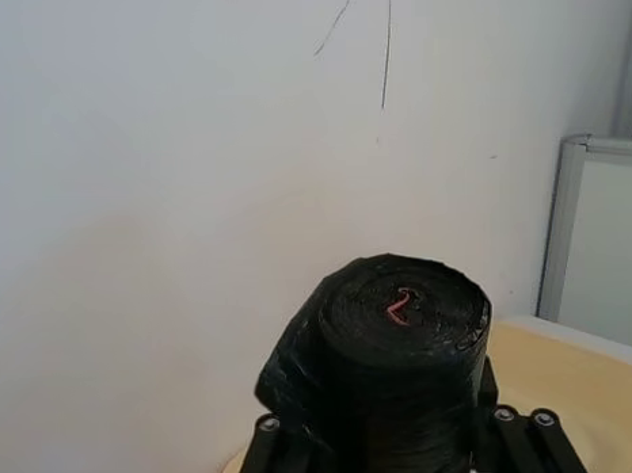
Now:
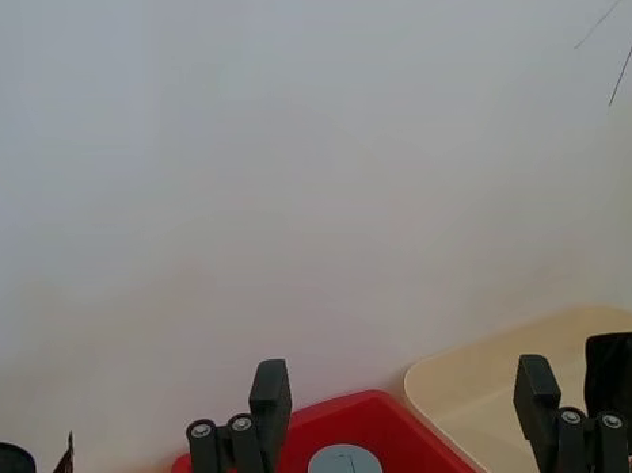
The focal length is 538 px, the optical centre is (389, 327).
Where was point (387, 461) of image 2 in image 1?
out of view
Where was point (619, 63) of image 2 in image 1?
[377, 60]
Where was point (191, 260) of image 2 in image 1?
out of view
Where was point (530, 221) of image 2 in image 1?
[327, 258]
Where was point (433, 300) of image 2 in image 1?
[229, 384]
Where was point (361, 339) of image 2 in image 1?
[143, 465]
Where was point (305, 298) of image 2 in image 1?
[31, 455]
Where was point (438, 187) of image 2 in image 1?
[184, 260]
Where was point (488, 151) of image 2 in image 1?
[241, 198]
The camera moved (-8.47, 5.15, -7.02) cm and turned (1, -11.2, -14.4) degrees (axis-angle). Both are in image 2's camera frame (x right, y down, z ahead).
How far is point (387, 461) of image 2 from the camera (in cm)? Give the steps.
In image 1: out of view, so can't triangulate
Estimated depth ~ 44.9 cm
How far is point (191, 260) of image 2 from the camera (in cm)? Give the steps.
In image 1: out of view, so can't triangulate
Estimated depth ~ 32.0 cm
